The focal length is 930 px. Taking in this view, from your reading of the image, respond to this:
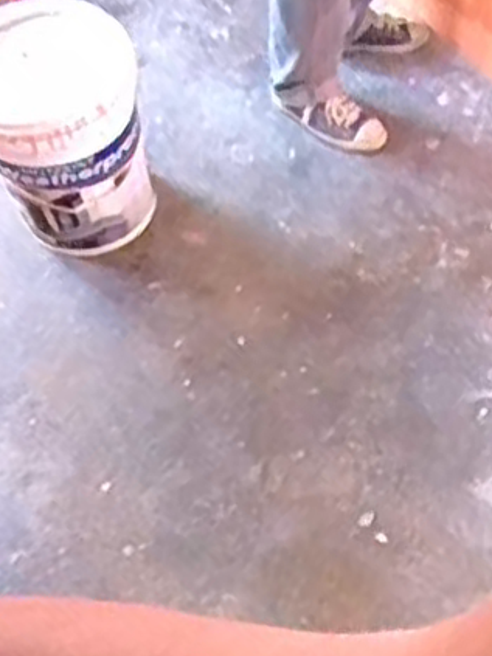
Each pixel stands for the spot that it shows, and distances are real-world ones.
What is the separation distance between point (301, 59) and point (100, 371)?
61.3 cm

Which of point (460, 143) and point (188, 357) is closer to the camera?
point (188, 357)

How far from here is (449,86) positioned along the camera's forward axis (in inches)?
67.91

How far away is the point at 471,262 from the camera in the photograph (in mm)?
1542

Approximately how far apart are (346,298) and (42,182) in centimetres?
48.8

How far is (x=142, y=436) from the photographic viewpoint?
4.621ft

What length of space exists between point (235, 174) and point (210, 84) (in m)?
0.200

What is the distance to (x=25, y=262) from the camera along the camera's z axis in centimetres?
153.3

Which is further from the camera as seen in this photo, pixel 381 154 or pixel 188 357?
pixel 381 154

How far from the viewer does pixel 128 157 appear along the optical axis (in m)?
1.458

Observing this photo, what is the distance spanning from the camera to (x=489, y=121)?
5.483 ft

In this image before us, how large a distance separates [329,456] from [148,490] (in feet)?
0.894

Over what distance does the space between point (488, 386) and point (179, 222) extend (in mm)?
574

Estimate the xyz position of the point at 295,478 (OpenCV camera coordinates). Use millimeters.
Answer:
(73, 222, 1356)

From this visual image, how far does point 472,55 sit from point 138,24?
23.78 inches

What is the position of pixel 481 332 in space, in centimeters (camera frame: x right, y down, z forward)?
(37.2, 0.8, 146.6)

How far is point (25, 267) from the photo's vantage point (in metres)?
1.532

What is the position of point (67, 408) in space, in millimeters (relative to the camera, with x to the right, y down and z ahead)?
(-264, 123, 1410)

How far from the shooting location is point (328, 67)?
5.301 ft

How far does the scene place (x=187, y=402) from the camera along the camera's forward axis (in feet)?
4.705

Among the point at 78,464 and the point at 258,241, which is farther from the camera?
the point at 258,241
